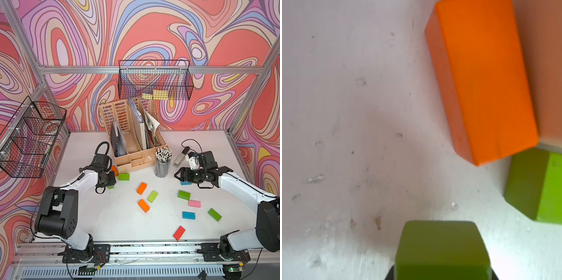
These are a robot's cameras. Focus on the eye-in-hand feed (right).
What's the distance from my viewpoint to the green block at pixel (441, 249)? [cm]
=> About 7.7 cm.
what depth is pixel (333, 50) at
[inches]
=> About 4.2 in.
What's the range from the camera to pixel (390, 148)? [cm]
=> About 11.4 cm.
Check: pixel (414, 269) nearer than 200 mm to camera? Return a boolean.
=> True
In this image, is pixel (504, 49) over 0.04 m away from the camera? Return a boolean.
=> True
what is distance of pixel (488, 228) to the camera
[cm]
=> About 12.5 cm.
